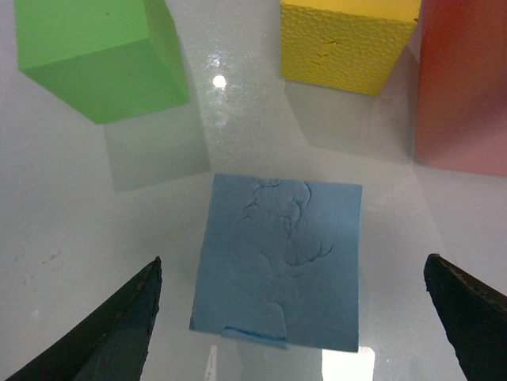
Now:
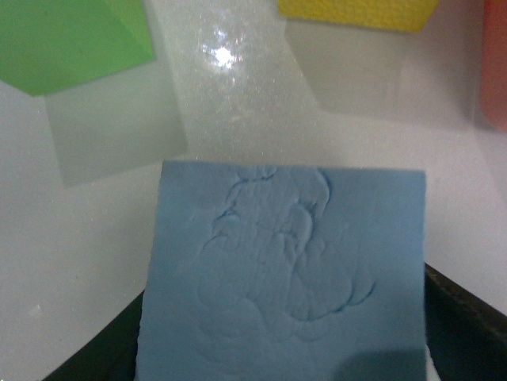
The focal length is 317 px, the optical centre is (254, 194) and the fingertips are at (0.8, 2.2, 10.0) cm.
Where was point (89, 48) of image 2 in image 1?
[148, 94]
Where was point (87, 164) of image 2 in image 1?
[134, 176]
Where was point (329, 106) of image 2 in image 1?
[314, 143]
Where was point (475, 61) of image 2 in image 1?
[413, 117]
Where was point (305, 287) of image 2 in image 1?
[294, 247]
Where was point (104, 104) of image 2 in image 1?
[149, 132]
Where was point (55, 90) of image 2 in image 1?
[113, 120]
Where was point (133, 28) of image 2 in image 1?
[179, 83]
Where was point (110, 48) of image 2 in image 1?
[161, 95]
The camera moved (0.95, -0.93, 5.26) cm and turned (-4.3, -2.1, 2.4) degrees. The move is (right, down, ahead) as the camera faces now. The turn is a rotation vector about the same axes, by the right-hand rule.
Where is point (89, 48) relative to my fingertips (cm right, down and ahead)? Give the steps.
Same point in image 1: (148, 94)
Lens distortion: small
Without the rotation = (148, 94) rotated by (4.3, 2.1, -2.4) degrees = (154, 73)
Parallax in x = 154 - 89 = 65 px
Pixels from centre = 154 - 254 = -100 px
Depth = (focal length * move right - pixels from centre * move ahead) / parallax = (317 * 0.95 - (-100) * 5.26) / 65 = (301.15 - (-526)) / 65 = 827.15 / 65 = 12.7 cm
Right of the camera = (x - centre x) * depth / focal length = (89 - 254) * 12.7 / 317 = -6.6 cm
Down from the camera = (y - centre y) * depth / focal length = (48 - 194) * 12.7 / 317 = -5.8 cm
Offset = (right, down, depth) - fingertips = (-6.6, -5.8, 12.7) - (0.8, 2.2, 10.0) = (-7.4, -8.0, 2.7) cm
Is that point where the fingertips would close? no
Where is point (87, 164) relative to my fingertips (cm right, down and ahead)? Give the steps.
Same point in image 1: (134, 176)
Lens distortion: small
Without the rotation = (134, 176) rotated by (4.3, 2.1, -2.4) degrees = (145, 157)
Parallax in x = 145 - 87 = 58 px
Pixels from centre = 145 - 254 = -109 px
Depth = (focal length * move right - pixels from centre * move ahead) / parallax = (317 * 0.95 - (-109) * 5.26) / 58 = (301.15 - (-573.34)) / 58 = 874.49 / 58 = 15.1 cm
Right of the camera = (x - centre x) * depth / focal length = (87 - 254) * 15.1 / 317 = -8.0 cm
Down from the camera = (y - centre y) * depth / focal length = (164 - 194) * 15.1 / 317 = -1.4 cm
Offset = (right, down, depth) - fingertips = (-8.0, -1.4, 15.1) - (0.8, 2.2, 10.0) = (-8.8, -3.6, 5.1) cm
Is that point where the fingertips would close? no
